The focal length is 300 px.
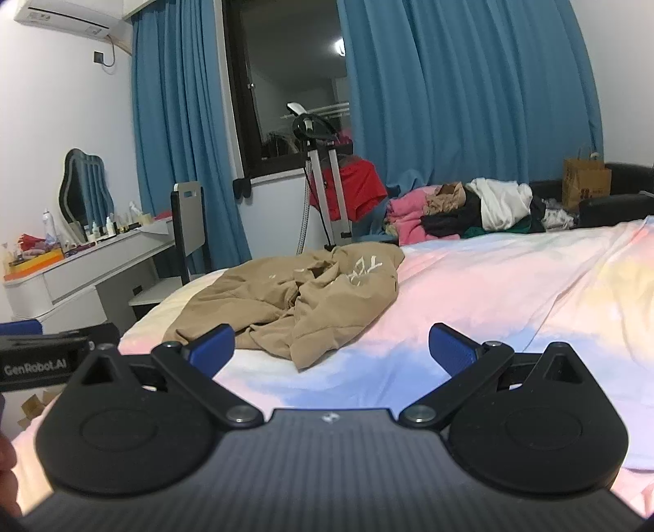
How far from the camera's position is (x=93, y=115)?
1287mm

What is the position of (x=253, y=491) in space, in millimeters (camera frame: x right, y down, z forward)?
(-13, 39, 39)

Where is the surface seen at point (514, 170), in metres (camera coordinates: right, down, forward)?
(1.006, -0.486, 1.430)

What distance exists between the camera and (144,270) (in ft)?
5.132

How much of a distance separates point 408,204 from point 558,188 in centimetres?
95.0

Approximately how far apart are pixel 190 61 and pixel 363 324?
1911 mm

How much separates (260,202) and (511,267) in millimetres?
1621

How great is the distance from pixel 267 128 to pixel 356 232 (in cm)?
94.8

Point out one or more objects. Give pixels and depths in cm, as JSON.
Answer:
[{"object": "brown paper bag", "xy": [585, 182], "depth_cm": 115.3}]

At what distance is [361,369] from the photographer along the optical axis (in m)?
0.324

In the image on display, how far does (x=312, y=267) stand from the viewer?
535 millimetres

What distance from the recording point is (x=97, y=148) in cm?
136.7

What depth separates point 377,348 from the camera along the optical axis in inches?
13.97

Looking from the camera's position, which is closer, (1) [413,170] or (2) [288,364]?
(2) [288,364]

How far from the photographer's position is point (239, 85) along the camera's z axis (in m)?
1.722

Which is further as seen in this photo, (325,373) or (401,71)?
(401,71)

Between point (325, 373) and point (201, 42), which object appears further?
point (201, 42)

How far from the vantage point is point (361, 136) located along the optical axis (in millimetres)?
1489
